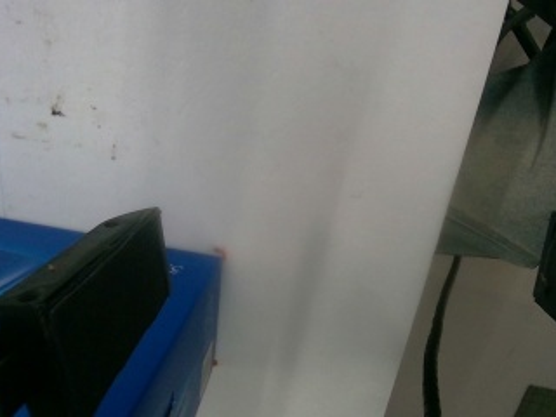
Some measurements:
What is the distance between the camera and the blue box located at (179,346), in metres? 0.192 metres
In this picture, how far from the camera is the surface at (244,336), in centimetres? 28.7 centimetres
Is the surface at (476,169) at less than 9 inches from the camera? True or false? false
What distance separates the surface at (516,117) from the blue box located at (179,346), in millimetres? 349 millimetres
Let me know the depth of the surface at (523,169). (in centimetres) 32.3 centimetres
